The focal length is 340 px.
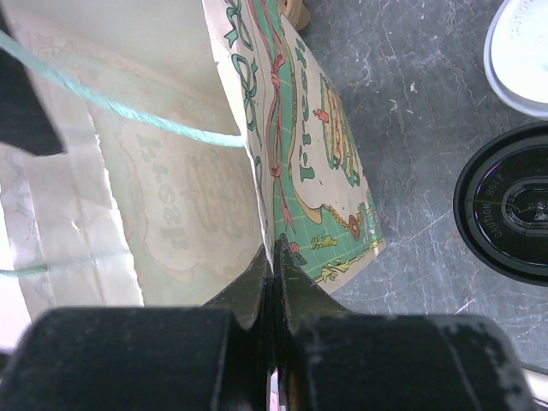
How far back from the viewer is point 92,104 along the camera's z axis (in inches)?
8.06

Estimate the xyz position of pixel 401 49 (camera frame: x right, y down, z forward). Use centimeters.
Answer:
(12.3, -15.9, 33.5)

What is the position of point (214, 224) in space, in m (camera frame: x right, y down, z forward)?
(-0.049, 0.014, 0.258)

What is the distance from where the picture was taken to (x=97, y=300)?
17.3 cm

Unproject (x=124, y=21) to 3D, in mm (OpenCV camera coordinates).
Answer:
(-95, -114, 205)

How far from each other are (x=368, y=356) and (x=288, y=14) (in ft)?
1.313

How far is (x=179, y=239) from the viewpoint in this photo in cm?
22.9

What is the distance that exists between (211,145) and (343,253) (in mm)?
145

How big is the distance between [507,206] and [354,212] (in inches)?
3.65

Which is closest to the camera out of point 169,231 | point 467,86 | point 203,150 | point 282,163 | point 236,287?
point 236,287

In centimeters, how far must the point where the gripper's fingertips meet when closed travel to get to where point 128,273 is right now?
9.5

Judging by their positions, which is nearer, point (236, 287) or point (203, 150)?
point (236, 287)

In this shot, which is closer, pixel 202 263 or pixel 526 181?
pixel 526 181

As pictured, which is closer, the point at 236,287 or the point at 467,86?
the point at 236,287

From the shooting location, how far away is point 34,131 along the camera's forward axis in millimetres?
136

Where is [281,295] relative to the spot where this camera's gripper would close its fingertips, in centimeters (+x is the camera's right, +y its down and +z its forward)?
(0.2, 0.5, -6.1)

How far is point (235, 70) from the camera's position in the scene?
0.107 meters

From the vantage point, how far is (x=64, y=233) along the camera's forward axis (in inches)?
6.71

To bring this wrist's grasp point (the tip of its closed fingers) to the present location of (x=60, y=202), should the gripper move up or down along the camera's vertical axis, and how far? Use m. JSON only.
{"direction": "up", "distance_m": 0.021}

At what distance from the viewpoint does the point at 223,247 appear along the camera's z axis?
25.6 cm

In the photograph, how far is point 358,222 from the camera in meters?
0.245

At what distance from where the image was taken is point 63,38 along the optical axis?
0.634 ft

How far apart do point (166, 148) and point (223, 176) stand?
56mm

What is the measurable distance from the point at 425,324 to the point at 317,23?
0.439 meters

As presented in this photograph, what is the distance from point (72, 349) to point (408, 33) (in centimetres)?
38.0

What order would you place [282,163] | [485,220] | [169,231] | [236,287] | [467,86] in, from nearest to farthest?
[236,287]
[282,163]
[485,220]
[169,231]
[467,86]

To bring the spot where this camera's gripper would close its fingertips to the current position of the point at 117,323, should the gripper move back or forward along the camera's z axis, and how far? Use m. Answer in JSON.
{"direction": "back", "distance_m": 0.117}
